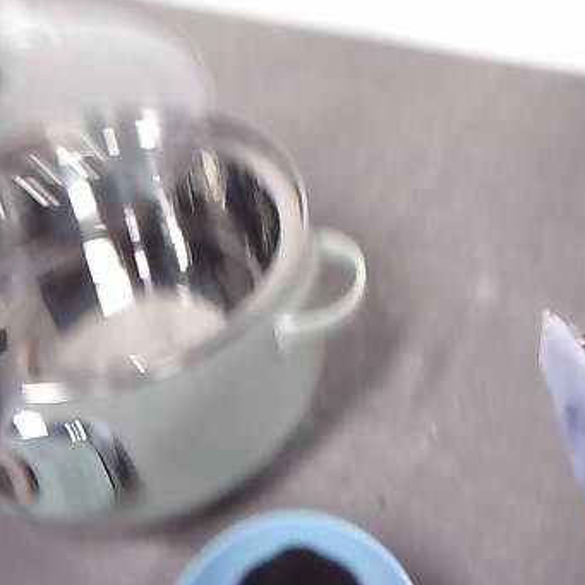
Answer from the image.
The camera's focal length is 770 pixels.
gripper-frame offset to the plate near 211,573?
Left 3.5 cm; down 22.9 cm; forward 16.7 cm.
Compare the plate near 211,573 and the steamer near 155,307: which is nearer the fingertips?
The plate.
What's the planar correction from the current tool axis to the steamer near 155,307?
Left 9.3 cm; down 19.9 cm.
